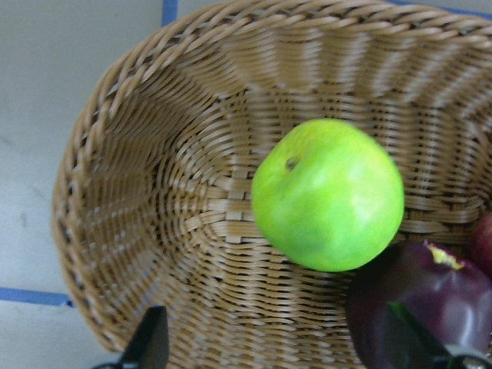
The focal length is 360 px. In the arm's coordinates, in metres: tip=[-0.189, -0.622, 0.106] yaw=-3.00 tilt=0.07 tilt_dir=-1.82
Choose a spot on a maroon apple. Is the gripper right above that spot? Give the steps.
Maroon apple: at (431, 300)
Spot straight below the gripper: (260, 258)
Gap right in the picture ≈ 0.088 m
Gap up in the picture ≈ -0.007 m
Picture right, in the arm's axes = (cos(yaw), sin(yaw)) = (cos(-3.00), sin(-3.00)) = (-0.990, -0.141)
Picture up, in the arm's axes = (-sin(yaw), cos(yaw)) = (0.141, -0.990)
Move = gap right × picture right + gap up × picture up = 0.088 × (-0.990, -0.141) + (-0.007) × (0.141, -0.990) = (-0.088, -0.005) m
New position = tip + move = (-0.189, -0.622) + (-0.088, -0.005) = (-0.277, -0.627) m
Distance to move = √((-0.088)² + (-0.005)²) = 0.088 m
Lined up (within 0.02 m)? 0.088 ≥ 0.02, so no
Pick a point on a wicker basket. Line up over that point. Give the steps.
Wicker basket: at (137, 230)
Spot straight below the gripper: (260, 258)
Gap right in the picture ≈ -0.082 m
Gap up in the picture ≈ 0.026 m
Picture right, in the arm's axes = (cos(yaw), sin(yaw)) = (cos(-3.00), sin(-3.00)) = (-0.990, -0.141)
Picture up, in the arm's axes = (-sin(yaw), cos(yaw)) = (0.141, -0.990)
Move = gap right × picture right + gap up × picture up = -0.082 × (-0.990, -0.141) + 0.026 × (0.141, -0.990) = (0.085, -0.014) m
New position = tip + move = (-0.189, -0.622) + (0.085, -0.014) = (-0.104, -0.636) m
Distance to move = √(0.085² + (-0.014)²) = 0.086 m
Already lined up (within 0.02 m)? 0.086 ≥ 0.02, so no
